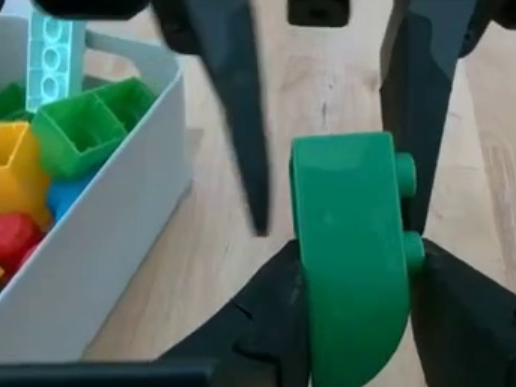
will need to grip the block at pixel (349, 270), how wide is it about 23 mm
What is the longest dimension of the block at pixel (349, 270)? about 46 mm
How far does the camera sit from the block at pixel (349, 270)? about 90 mm
